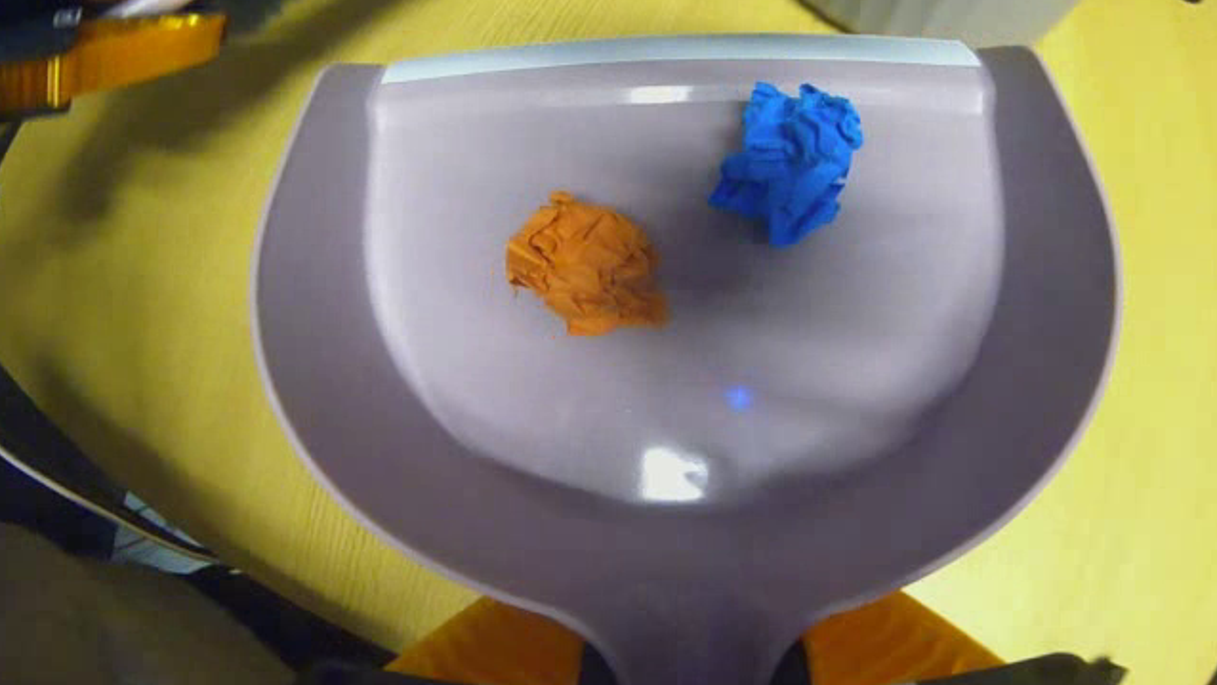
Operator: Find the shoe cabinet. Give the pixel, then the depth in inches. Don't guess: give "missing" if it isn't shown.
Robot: missing
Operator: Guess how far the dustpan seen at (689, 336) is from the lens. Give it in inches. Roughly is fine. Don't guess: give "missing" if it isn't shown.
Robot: 6 inches
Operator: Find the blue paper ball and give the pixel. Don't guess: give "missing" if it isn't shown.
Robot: (788, 163)
